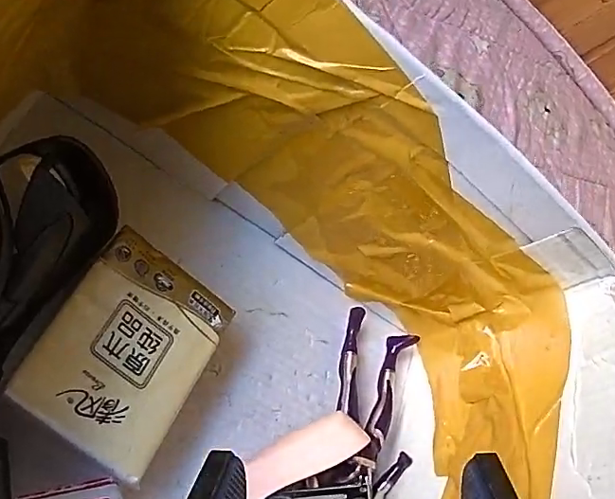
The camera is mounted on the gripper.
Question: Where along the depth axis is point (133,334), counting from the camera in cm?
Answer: 18.6 cm.

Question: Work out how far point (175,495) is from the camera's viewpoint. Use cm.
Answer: 19.7 cm.

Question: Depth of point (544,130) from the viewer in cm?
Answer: 46.3 cm.

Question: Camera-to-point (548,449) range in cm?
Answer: 18.8 cm.

